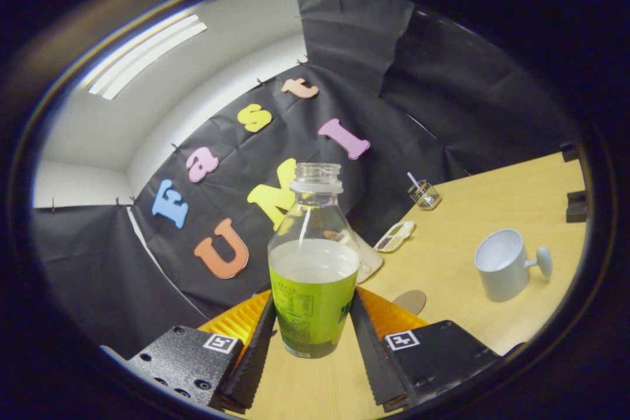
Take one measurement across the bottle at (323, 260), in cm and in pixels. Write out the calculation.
Real span ≈ 5.7 cm
Edge pixels: (268, 260), (359, 260)
Apparent span = 359 − 268 = 91 px
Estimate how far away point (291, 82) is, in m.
0.97
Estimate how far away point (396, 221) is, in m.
0.84
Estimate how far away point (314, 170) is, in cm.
10.9
